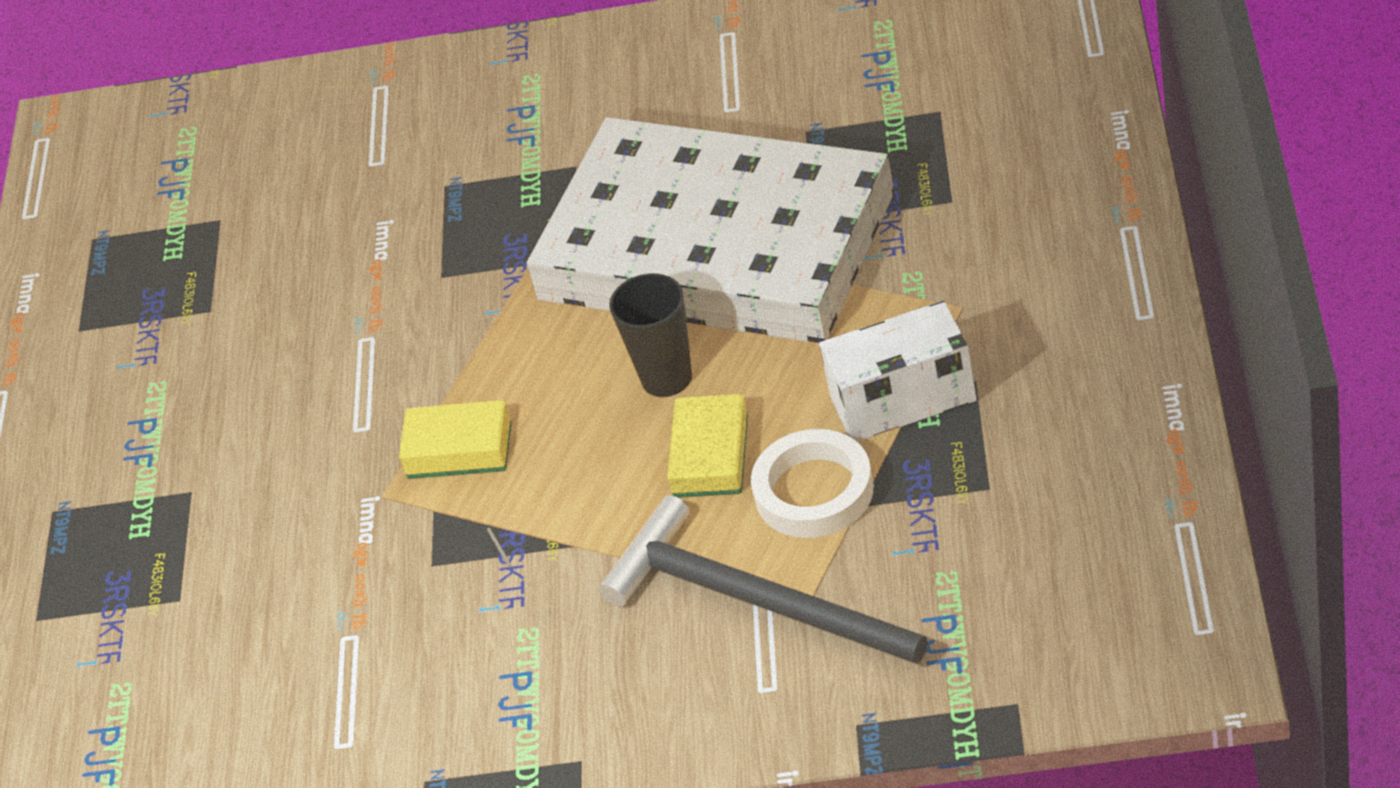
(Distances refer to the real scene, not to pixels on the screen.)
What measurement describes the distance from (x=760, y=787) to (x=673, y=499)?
30.7 cm

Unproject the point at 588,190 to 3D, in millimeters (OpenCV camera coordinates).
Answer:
(-108, -197, 2964)

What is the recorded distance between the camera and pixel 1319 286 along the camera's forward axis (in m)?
3.90

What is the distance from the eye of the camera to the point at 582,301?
292.5 cm

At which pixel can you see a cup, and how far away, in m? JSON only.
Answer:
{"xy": [654, 331], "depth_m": 2.756}

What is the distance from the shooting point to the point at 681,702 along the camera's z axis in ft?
8.51

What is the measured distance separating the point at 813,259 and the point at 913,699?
1.591 feet

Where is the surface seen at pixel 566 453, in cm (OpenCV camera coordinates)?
(-12.2, 5.4, 280.7)

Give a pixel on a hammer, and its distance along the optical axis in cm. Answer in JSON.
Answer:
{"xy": [746, 587], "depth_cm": 263.3}

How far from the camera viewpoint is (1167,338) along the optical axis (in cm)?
277.8

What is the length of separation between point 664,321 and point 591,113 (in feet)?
1.44

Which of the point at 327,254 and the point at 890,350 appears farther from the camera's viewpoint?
the point at 327,254

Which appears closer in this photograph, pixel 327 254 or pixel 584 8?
pixel 327 254

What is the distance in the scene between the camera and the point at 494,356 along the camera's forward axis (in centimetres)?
290.7

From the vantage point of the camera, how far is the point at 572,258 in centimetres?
290.3

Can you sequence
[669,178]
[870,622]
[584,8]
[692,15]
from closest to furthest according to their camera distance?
[870,622] → [669,178] → [692,15] → [584,8]

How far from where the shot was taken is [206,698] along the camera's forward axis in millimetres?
2685

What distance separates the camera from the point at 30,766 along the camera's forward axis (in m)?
2.67

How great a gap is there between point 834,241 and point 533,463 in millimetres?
349
